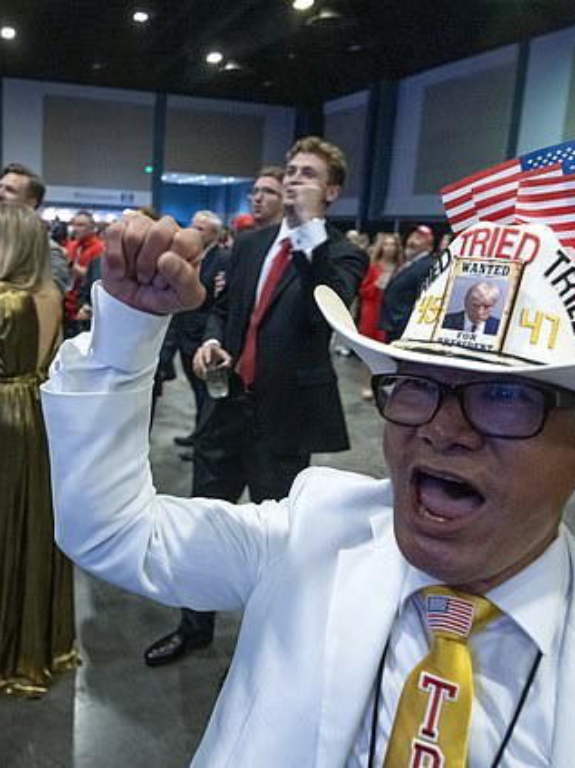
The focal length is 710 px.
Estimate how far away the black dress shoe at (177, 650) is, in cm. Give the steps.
Edges: (144, 663), (211, 631)
Real size across the line of sight ≈ 29.3 cm
Size in pixels = √((211 − 144)² + (663 − 631)²) = 74 px
Distance from the camera = focal length × real size / size in pixels = 710 × 29.3 / 74 = 281.1 cm
